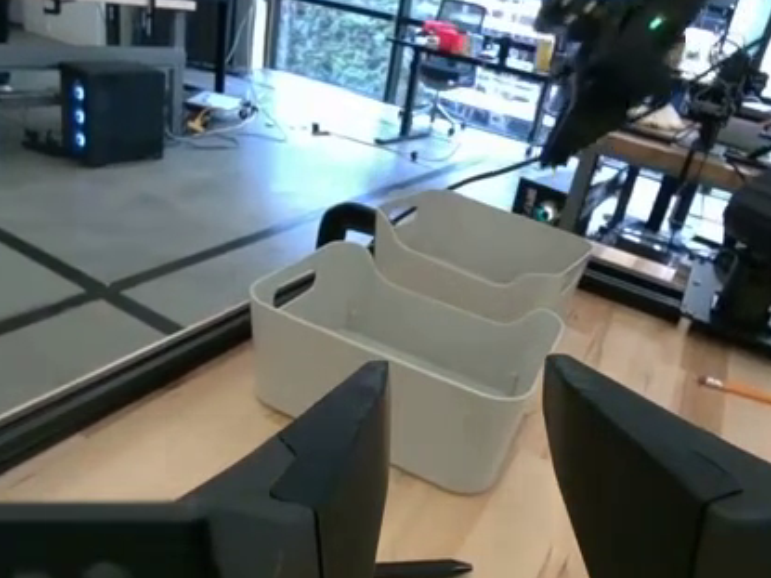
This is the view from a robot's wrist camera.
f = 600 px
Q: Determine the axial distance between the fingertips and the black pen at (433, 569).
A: approximately 5.7 inches
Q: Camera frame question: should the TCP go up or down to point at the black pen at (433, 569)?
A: down
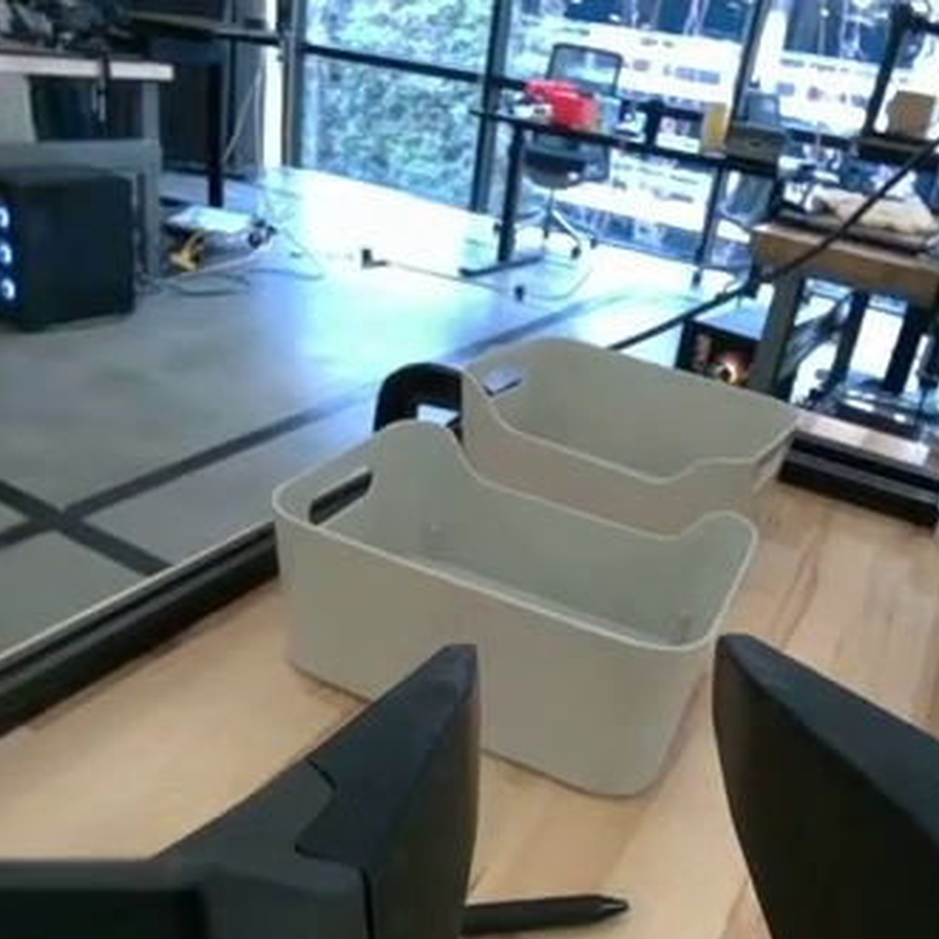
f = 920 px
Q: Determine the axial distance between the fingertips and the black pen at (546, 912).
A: approximately 5.9 inches
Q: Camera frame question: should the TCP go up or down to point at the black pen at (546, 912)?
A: down
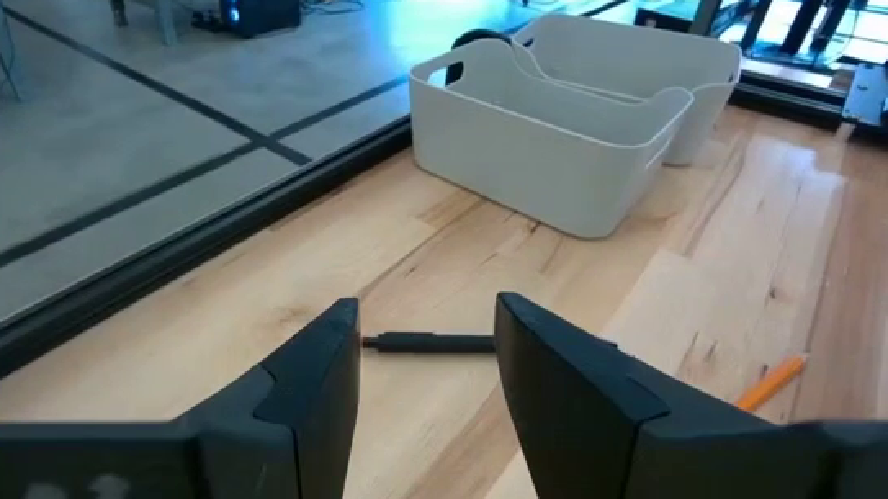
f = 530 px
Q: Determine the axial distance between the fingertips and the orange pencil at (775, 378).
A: approximately 5.8 inches
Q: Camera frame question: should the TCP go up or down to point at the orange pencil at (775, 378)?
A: down
